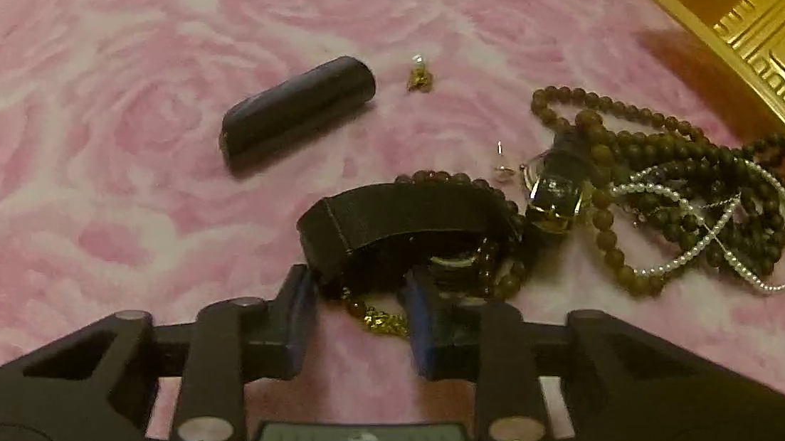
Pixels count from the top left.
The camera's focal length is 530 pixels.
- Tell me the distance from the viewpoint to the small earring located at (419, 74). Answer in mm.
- About 251 millimetres from the camera.
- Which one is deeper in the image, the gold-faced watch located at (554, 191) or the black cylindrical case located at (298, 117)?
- My answer is the black cylindrical case.
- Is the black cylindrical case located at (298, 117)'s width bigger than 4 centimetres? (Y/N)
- N.
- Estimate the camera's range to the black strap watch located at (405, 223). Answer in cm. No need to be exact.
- Looks like 16 centimetres.
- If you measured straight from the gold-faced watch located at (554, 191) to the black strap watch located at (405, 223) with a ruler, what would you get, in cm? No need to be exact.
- It comes to 5 centimetres.
